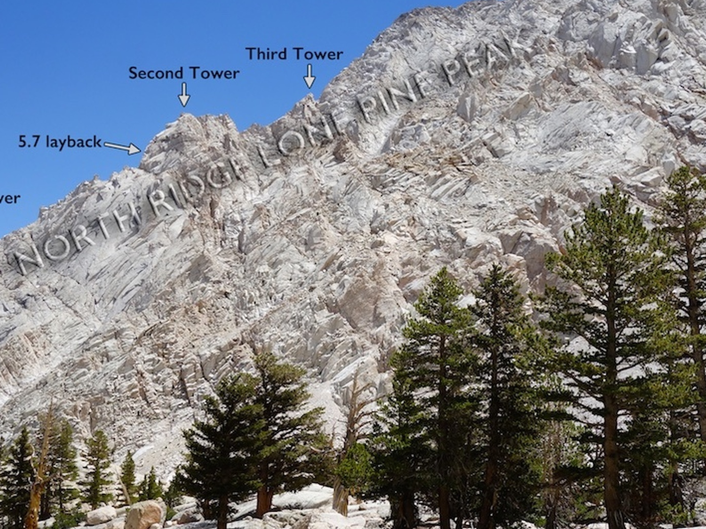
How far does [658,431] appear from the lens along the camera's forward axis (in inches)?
728

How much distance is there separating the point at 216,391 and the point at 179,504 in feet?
76.7

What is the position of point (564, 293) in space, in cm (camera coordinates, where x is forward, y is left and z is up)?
(2008, -620, -85)

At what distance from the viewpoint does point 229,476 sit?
29751 millimetres

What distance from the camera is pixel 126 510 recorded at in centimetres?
4238

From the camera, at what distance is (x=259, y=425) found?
31428 mm

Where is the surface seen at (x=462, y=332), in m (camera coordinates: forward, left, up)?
(25.87, -4.15, -2.58)

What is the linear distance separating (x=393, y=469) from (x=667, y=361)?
32.6ft

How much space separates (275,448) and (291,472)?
3206 millimetres

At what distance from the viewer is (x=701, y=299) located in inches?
1043

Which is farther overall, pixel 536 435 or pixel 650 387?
pixel 536 435

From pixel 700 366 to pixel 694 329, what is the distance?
159cm

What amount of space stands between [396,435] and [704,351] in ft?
38.5

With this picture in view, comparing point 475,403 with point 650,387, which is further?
point 475,403

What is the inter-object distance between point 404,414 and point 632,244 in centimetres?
1059

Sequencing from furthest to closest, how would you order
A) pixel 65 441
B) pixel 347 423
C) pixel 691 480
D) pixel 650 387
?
1. pixel 65 441
2. pixel 347 423
3. pixel 691 480
4. pixel 650 387

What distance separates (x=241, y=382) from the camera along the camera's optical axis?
109 ft

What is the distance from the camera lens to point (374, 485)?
83.9ft

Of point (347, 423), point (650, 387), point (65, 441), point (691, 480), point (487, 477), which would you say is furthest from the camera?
point (65, 441)

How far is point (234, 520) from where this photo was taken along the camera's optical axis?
33.5 metres

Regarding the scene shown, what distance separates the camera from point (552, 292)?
20.3m

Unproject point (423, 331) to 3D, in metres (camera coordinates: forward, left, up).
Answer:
(25.34, -2.59, -2.48)

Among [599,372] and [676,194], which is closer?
[599,372]
